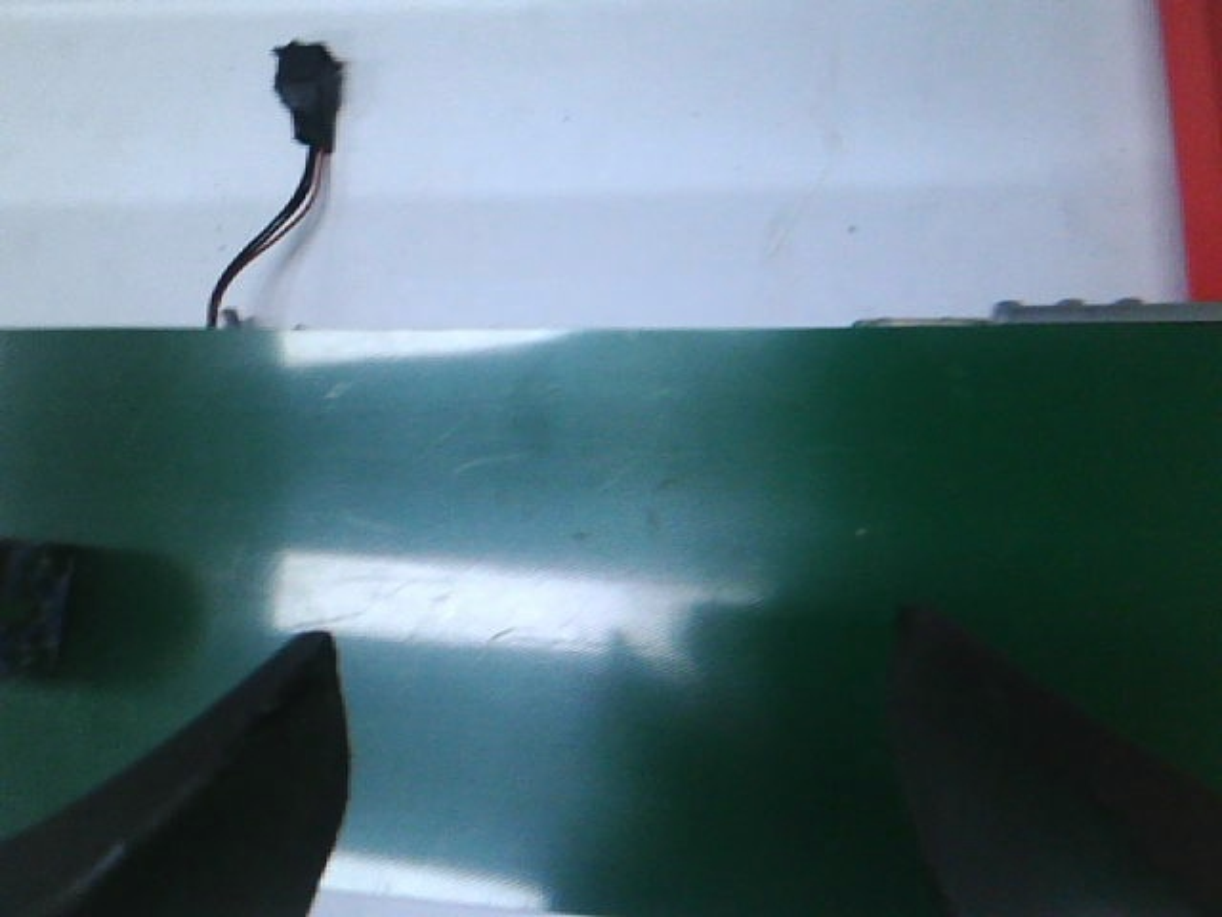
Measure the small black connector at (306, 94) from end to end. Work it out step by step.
True size ~ 3.6 cm
Edge pixels: (304, 145), (309, 44)
Apparent size = sqrt((309 - 304)**2 + (145 - 44)**2) = 101 px
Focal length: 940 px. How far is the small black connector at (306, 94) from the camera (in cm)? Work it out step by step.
Depth = focal length * true size / apparent size = 940 * 3.6 / 101 = 33.5 cm
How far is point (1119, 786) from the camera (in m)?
0.07
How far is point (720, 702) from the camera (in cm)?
22.6
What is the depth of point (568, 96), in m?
0.34
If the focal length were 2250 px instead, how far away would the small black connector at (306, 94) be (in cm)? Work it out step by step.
Depth = focal length * true size / apparent size = 2250 * 3.6 / 101 = 80.2 cm
